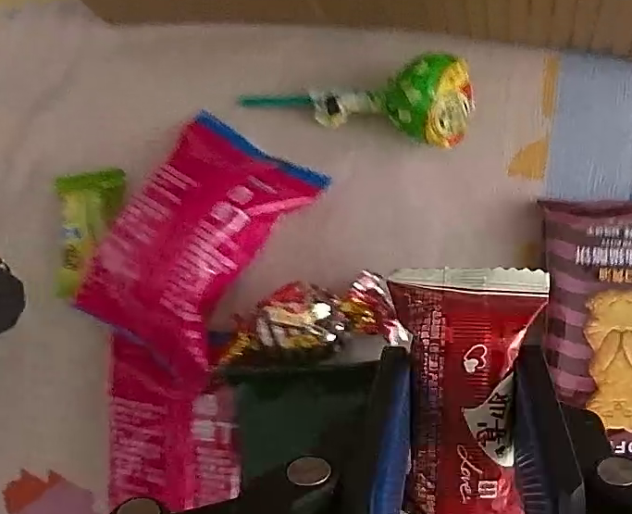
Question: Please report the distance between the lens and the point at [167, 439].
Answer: Around 16.1 centimeters.

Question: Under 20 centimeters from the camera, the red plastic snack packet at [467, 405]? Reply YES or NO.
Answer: YES.

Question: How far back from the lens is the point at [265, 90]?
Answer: Around 18.6 centimeters.

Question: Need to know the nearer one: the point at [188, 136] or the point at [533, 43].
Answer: The point at [533, 43].

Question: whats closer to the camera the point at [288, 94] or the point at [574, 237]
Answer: The point at [574, 237].

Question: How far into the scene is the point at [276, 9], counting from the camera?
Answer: Around 17.5 centimeters.

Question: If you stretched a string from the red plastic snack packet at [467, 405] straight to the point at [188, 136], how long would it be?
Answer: Around 12.6 centimeters.

